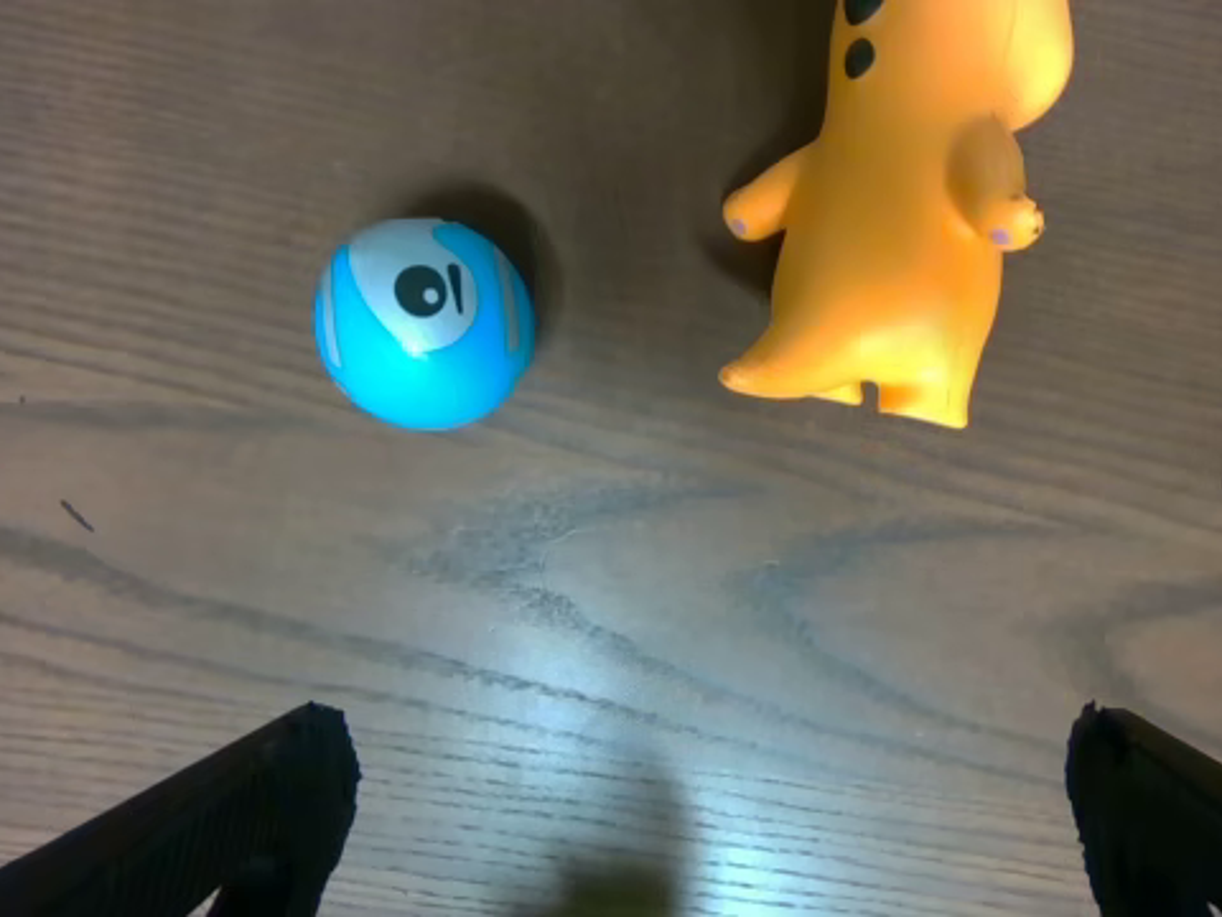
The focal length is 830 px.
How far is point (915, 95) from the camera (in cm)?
20.9
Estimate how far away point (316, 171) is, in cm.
25.9
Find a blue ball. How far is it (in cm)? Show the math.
Location: (423, 306)
Edges: (314, 324), (533, 324)
Size in pixels = 533 - 314 = 219 px
Real size ≈ 5.6 cm
Depth = focal length * real size / size in pixels = 830 * 5.6 / 219 = 21.2 cm
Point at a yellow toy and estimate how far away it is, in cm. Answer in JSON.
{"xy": [897, 202], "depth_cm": 20.9}
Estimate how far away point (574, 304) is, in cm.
26.6
